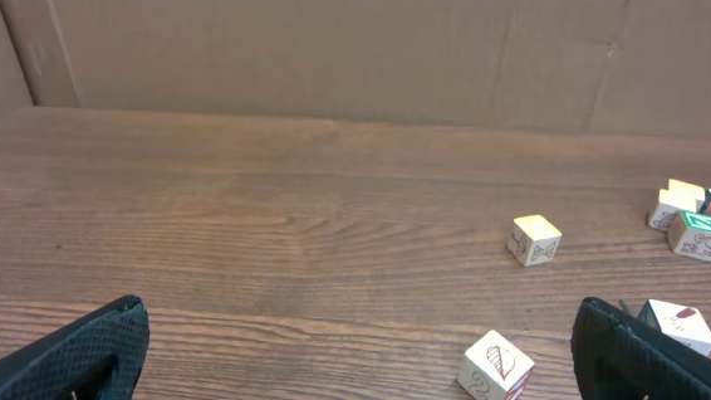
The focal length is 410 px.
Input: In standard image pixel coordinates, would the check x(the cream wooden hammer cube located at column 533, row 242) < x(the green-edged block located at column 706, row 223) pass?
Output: yes
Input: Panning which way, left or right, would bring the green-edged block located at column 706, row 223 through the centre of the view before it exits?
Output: right
